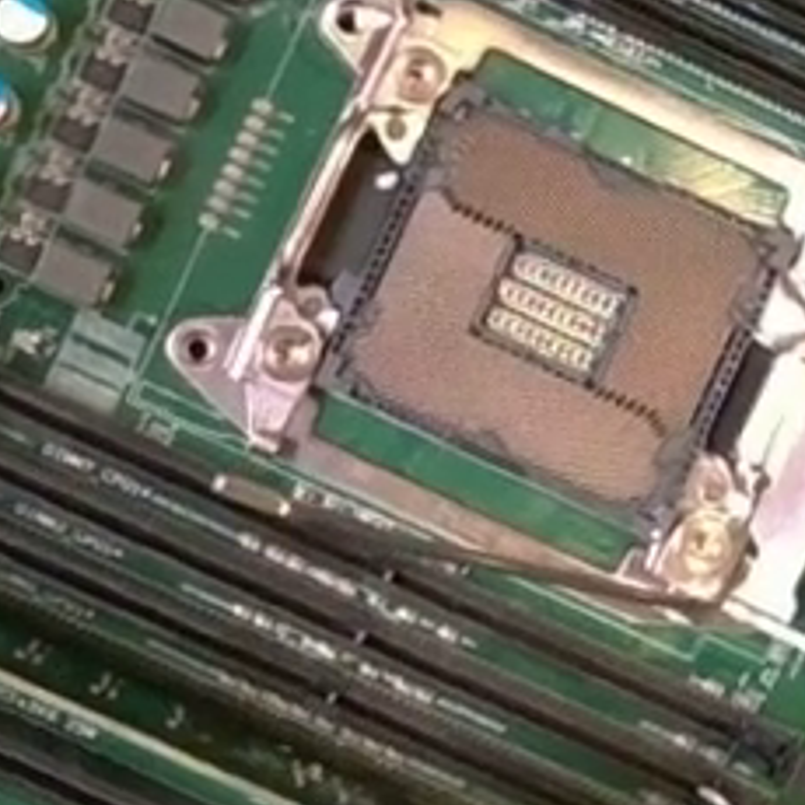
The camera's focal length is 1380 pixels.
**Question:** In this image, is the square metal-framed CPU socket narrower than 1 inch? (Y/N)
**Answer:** N

